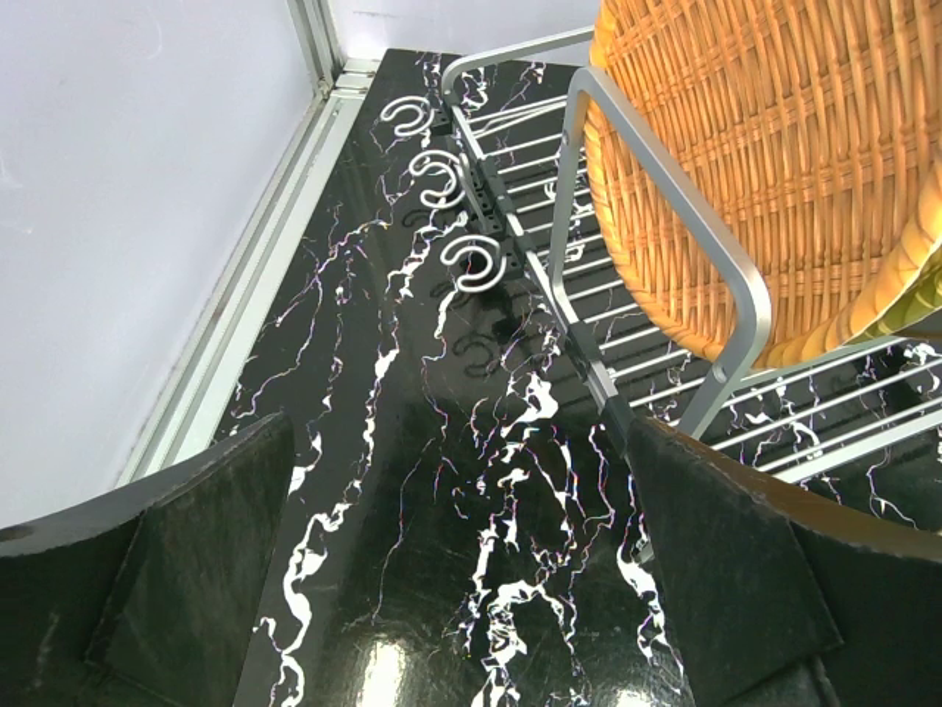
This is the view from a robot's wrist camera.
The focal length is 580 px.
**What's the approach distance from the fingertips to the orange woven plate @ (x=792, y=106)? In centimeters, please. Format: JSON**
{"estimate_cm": 9.2}

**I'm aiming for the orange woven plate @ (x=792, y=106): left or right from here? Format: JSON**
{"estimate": "right"}

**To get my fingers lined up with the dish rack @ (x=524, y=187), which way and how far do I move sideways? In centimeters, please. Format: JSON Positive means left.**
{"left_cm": -4.8}

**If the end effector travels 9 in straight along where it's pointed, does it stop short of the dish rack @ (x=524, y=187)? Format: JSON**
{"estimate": true}

